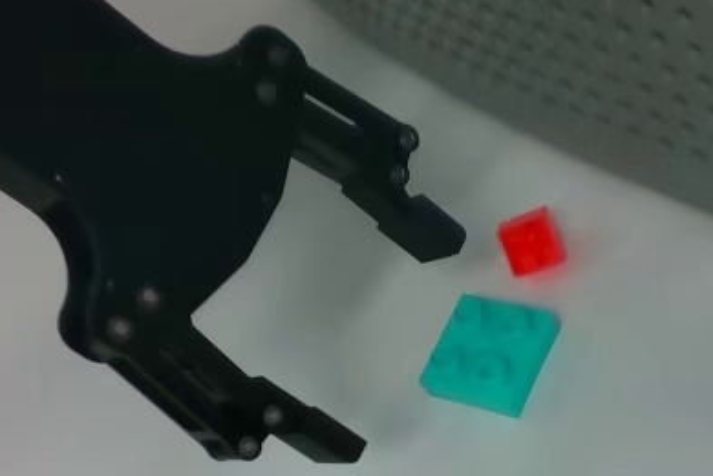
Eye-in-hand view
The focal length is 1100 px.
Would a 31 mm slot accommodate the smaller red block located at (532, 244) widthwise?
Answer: Yes.
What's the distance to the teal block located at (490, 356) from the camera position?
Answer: 31.5 cm.
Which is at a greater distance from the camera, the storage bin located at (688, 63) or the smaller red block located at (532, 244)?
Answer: The smaller red block.
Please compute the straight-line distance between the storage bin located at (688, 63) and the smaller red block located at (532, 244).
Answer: 9.0 cm.
